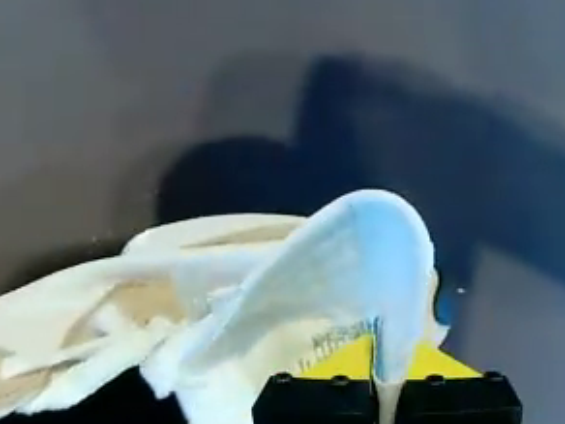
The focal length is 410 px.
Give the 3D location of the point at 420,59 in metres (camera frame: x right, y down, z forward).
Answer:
(0.069, -0.079, 0.191)

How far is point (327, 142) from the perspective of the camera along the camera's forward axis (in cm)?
18.2

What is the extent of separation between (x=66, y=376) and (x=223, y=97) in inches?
5.33

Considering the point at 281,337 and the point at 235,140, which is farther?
the point at 235,140

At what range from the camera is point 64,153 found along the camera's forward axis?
16.1cm

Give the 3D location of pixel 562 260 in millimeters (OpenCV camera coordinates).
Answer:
(169, 33, 207)

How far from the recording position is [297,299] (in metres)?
0.125

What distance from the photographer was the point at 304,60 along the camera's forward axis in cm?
18.1

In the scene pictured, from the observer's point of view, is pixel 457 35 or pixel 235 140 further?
pixel 457 35

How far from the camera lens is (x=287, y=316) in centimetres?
12.8

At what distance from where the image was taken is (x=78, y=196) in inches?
6.40

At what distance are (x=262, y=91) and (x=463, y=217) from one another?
118 millimetres

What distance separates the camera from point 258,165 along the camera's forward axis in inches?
6.95

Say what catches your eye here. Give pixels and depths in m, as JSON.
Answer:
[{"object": "tongue", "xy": [353, 262], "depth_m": 0.120}]

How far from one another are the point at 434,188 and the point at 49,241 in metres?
0.184

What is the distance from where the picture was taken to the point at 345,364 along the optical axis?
9.8cm

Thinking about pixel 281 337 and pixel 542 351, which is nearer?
pixel 281 337

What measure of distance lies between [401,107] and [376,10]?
54 millimetres
